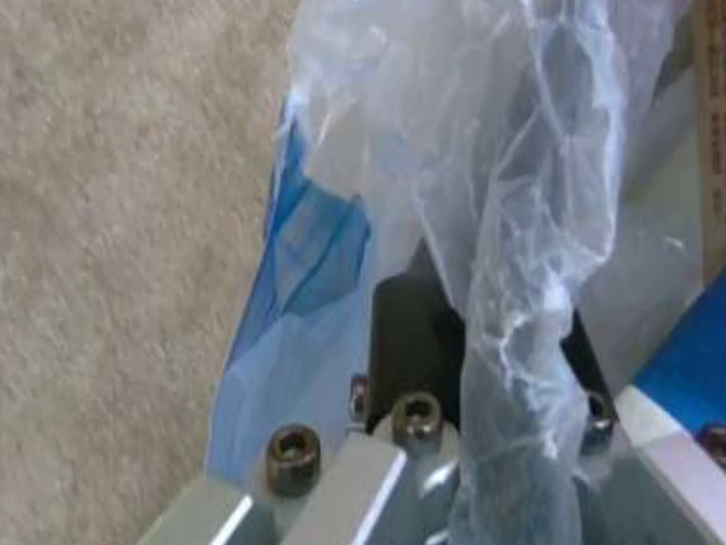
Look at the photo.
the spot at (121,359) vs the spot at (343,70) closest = the spot at (343,70)
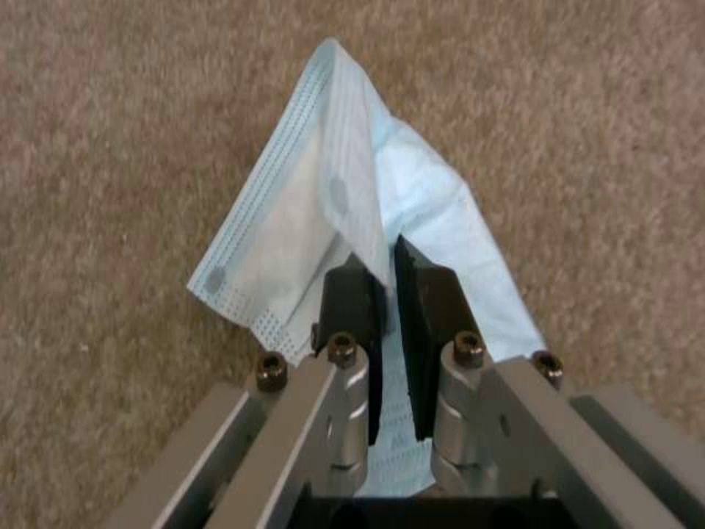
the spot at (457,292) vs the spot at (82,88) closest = the spot at (457,292)
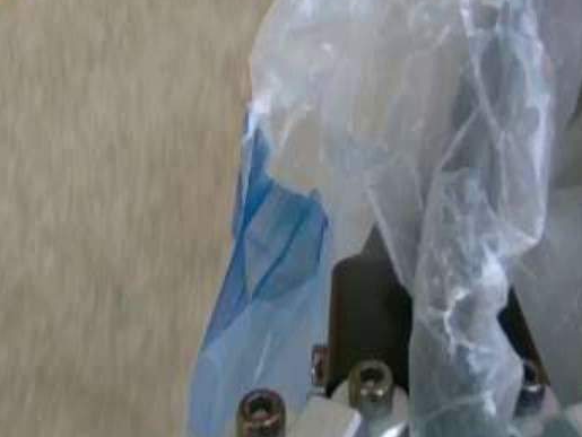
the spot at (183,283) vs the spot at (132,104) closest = the spot at (183,283)
